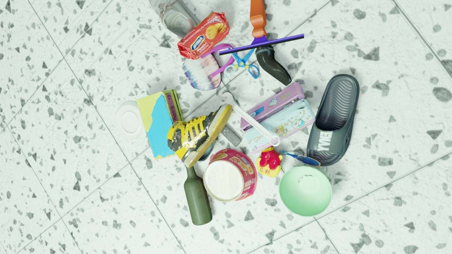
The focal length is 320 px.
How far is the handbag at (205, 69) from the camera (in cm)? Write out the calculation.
Edge pixels: (182, 69), (233, 47)
Real span across the line of sight ≈ 17.3 cm
Span in the image = √((233 − 182)² + (69 − 47)²) = 56 px
Depth = focal length × real span ÷ span in the image = 320 × 17.3 ÷ 56 = 98.9 cm
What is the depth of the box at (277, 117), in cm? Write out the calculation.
Edge pixels: (243, 138), (309, 104)
Real span across the line of sight ≈ 21.3 cm
Span in the image = √((309 − 243)² + (138 − 104)²) = 74 px
Depth = focal length × real span ÷ span in the image = 320 × 21.3 ÷ 74 = 92.1 cm
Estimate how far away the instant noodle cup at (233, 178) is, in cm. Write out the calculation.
Edge pixels: (202, 176), (257, 175)
Real span across the line of sight ≈ 17.4 cm
Span in the image = √((257 − 202)² + (176 − 175)²) = 55 px
Depth = focal length × real span ÷ span in the image = 320 × 17.4 ÷ 55 = 101.2 cm
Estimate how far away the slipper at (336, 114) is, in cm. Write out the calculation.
Edge pixels: (345, 74), (323, 166)
Real span across the line of sight ≈ 25.7 cm
Span in the image = √((345 − 323)² + (166 − 74)²) = 95 px
Depth = focal length × real span ÷ span in the image = 320 × 25.7 ÷ 95 = 86.6 cm
